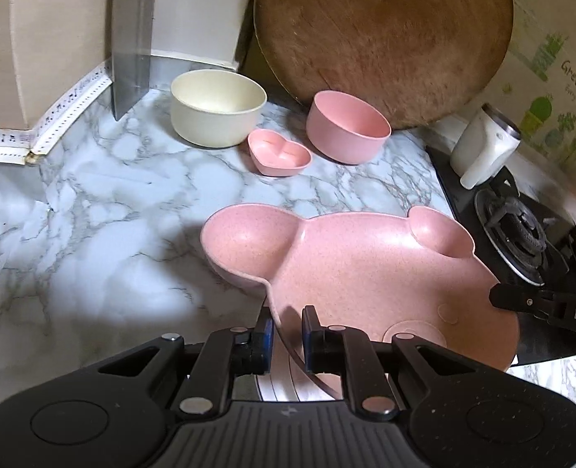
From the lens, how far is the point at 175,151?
1.068 ft

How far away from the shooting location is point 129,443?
0.043 m

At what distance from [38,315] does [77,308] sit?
0.037 meters

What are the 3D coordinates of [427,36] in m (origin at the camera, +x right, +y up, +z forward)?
(0.193, 0.274, 0.337)

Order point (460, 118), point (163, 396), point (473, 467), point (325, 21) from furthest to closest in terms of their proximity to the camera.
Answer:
point (460, 118)
point (325, 21)
point (163, 396)
point (473, 467)

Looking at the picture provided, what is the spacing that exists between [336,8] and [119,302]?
396mm

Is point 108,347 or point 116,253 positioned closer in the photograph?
point 108,347

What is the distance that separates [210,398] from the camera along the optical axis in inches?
2.39

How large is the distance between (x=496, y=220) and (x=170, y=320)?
453 mm

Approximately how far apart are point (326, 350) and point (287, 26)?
37.9cm

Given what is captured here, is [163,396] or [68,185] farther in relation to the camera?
[68,185]

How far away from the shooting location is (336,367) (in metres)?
0.102

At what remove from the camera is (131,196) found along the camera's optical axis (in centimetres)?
27.1

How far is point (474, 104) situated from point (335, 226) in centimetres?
56.2

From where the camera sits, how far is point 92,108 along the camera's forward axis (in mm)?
273

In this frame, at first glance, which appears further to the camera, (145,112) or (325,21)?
(145,112)

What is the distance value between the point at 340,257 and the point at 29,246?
264 millimetres

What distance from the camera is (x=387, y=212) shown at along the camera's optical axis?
0.371m

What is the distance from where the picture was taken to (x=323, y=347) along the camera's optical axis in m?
0.104

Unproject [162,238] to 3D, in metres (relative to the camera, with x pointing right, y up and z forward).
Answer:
(-0.109, -0.004, 0.255)

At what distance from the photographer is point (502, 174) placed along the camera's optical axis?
477 mm

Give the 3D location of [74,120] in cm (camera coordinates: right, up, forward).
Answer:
(-21.2, 11.4, 24.2)

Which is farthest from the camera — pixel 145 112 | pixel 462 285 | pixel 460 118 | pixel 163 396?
pixel 460 118
